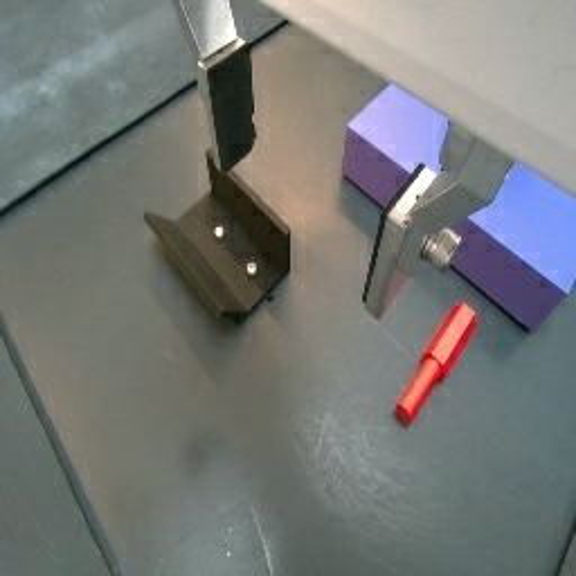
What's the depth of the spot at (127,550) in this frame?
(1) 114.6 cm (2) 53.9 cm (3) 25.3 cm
(3)

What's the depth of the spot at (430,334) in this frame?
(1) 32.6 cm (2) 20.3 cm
(1)

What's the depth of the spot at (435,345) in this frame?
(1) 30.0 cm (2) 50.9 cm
(1)

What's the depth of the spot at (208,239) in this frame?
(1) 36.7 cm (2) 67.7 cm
(1)

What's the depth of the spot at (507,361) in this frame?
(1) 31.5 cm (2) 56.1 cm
(1)

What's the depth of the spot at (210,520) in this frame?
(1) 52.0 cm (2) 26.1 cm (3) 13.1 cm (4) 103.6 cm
(2)

